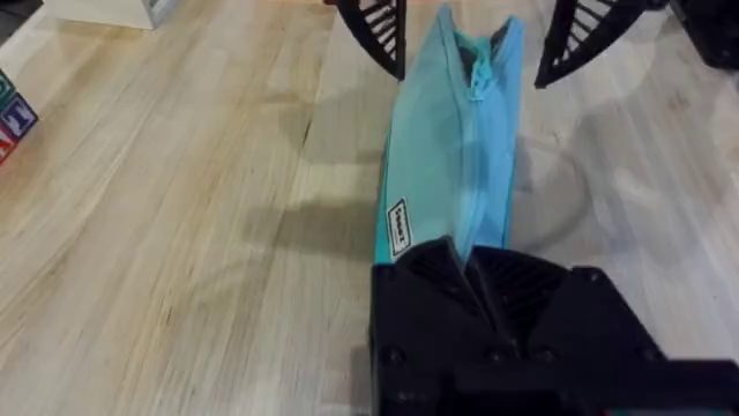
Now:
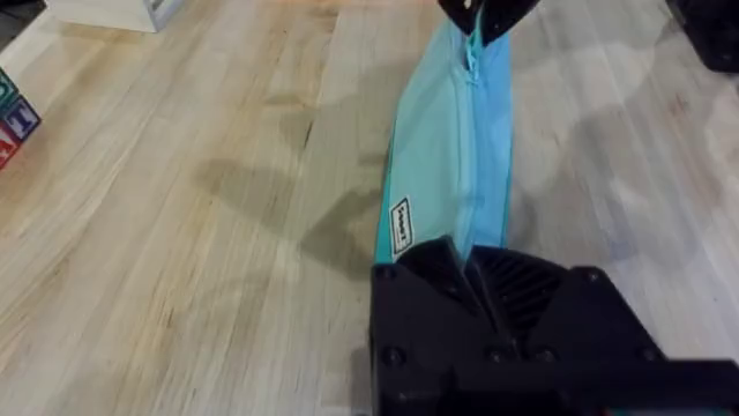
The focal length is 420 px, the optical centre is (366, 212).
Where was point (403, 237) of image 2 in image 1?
[401, 238]
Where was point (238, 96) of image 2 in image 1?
[236, 93]
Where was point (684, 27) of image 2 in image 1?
[684, 22]
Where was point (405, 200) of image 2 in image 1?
[402, 201]
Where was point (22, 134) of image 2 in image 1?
[19, 132]
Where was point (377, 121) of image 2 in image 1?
[376, 119]
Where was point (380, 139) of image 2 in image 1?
[378, 136]
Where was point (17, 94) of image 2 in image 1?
[14, 91]
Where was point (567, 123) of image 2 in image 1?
[567, 120]
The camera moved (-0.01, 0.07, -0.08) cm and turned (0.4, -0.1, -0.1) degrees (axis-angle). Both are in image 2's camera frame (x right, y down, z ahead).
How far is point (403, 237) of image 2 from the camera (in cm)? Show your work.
Same point in image 1: (401, 238)
Lens distortion: small
With the camera's turn undone = (401, 238) rotated by (-0.4, 0.1, 0.1) degrees = (402, 241)
Shift in y = 241 − 237 = 4 px, too small to triangulate
Depth ≈ 23.5 cm
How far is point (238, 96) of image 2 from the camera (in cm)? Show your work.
Same point in image 1: (236, 93)
Lens distortion: small
With the camera's turn undone = (236, 93) rotated by (-0.4, 0.1, 0.1) degrees = (237, 96)
Shift in x = 237 − 238 = -1 px, too small to triangulate
Depth ≈ 38.1 cm
